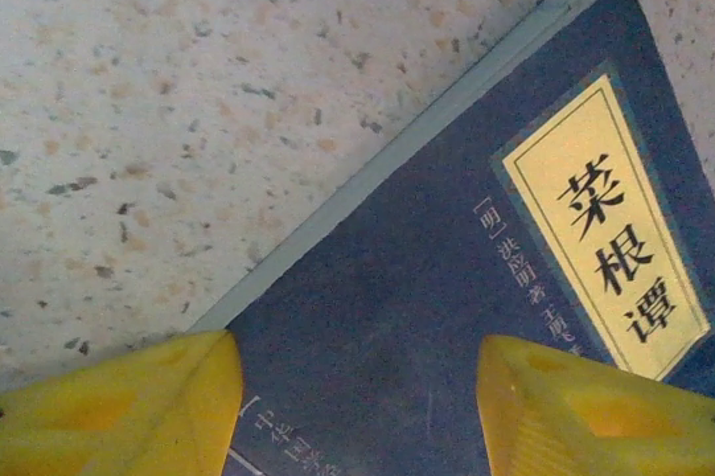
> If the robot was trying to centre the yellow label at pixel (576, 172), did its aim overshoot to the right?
no
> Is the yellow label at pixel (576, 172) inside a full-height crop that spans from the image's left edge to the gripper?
no
